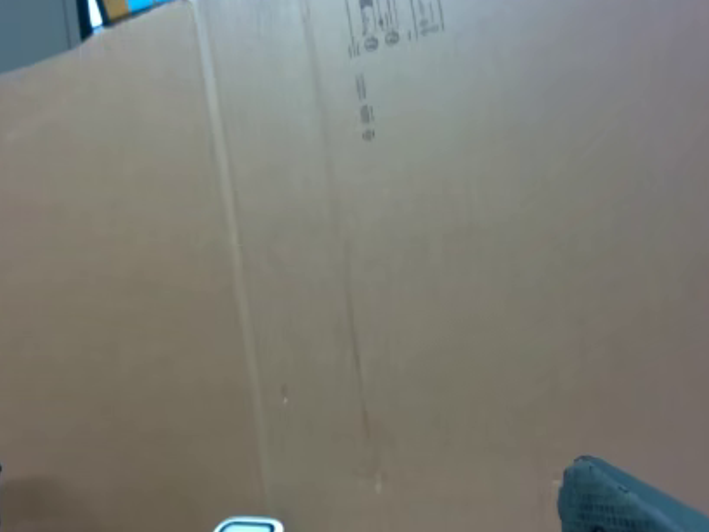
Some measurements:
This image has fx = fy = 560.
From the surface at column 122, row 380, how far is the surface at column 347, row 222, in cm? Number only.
38.8
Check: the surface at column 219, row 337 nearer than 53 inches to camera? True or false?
True
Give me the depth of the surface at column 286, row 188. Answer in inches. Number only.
27.2
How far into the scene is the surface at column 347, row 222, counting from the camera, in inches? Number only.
26.4
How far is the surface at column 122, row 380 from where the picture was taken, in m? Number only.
0.753
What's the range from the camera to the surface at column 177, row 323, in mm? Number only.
730
